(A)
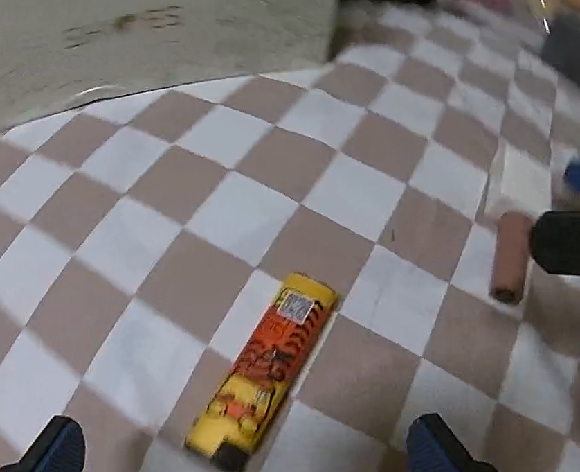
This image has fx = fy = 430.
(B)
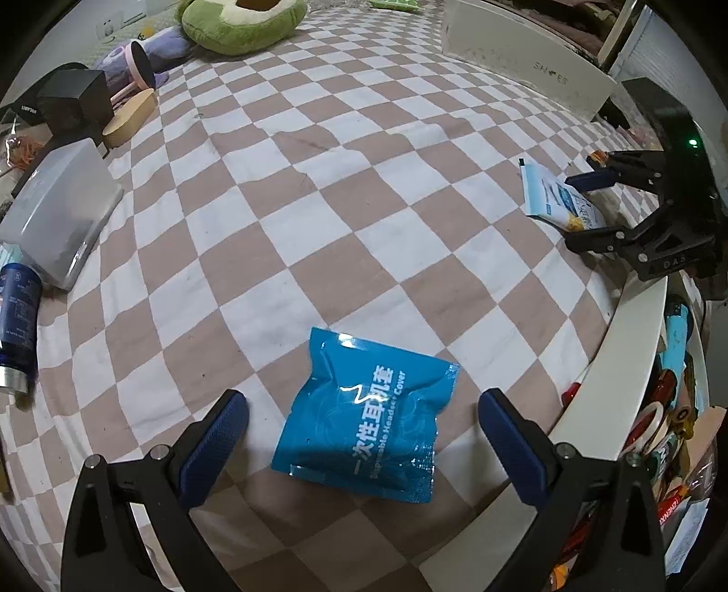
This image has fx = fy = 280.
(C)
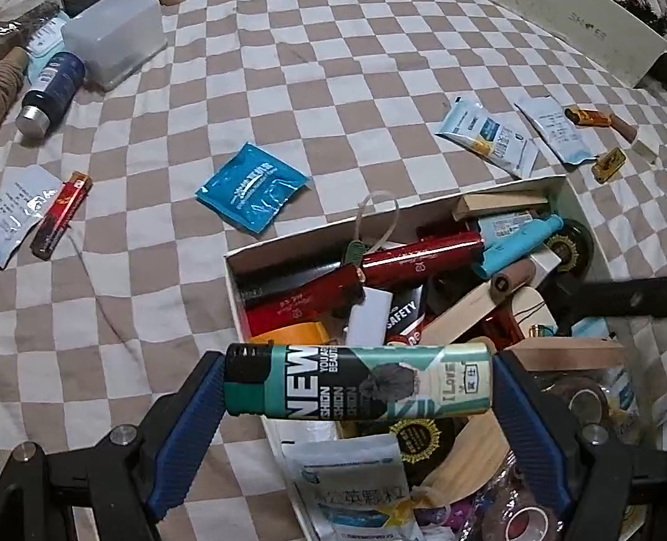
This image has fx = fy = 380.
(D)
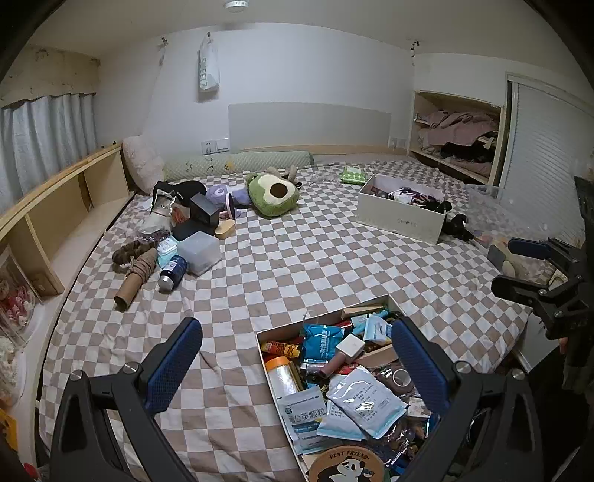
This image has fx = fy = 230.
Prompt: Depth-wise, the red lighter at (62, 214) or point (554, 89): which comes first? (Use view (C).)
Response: red lighter at (62, 214)

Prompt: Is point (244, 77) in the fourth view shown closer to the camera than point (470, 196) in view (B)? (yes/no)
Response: no

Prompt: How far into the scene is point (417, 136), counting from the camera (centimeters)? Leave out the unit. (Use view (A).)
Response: 22.8

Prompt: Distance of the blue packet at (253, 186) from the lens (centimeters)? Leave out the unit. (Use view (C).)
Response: 28.3

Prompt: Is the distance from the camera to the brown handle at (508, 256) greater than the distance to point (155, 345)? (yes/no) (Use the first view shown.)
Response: yes

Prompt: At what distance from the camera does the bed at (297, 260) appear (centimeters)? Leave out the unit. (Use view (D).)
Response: 61.1

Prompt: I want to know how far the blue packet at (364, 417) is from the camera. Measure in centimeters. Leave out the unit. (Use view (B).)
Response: 10.2

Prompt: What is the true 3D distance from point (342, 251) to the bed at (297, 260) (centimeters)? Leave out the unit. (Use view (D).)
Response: 13.5

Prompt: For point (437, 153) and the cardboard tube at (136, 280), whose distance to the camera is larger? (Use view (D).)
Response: point (437, 153)

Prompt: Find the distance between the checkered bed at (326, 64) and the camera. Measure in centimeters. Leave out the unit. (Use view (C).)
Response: 36.0

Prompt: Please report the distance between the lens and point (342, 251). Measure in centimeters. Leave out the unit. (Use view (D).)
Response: 64.2

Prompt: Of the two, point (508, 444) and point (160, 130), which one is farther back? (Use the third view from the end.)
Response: point (160, 130)

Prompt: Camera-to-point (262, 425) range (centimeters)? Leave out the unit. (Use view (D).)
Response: 26.5

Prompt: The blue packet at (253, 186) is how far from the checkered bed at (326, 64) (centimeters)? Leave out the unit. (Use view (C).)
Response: 17.8

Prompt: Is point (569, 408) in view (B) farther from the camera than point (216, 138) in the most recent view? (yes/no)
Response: no

